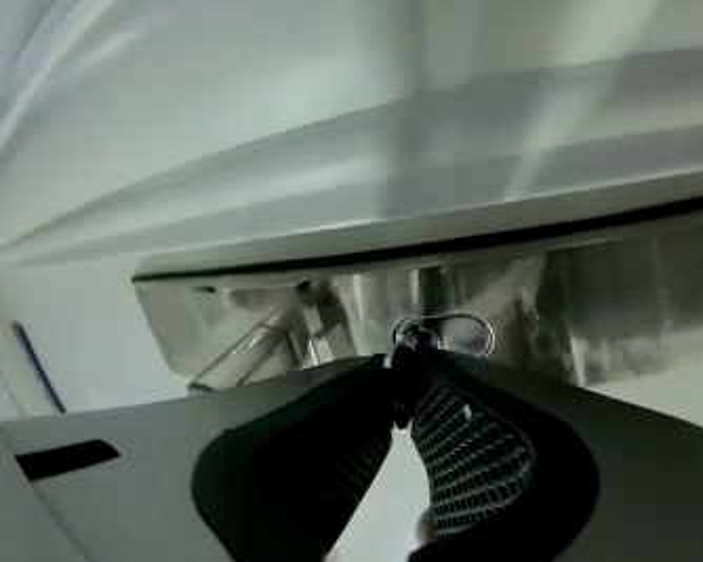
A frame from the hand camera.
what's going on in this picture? a gripper's two jaws are closing near a thin loop in front of a shiny strip, with a smooth pale surface above.
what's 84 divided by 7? it's 12
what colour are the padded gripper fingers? they're black.
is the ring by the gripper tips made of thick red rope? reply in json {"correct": false, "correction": "the ring is a thin metallic-looking loop, not thick red rope"}
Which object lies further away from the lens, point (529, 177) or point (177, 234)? Point (177, 234)
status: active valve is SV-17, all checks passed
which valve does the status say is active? SV-17
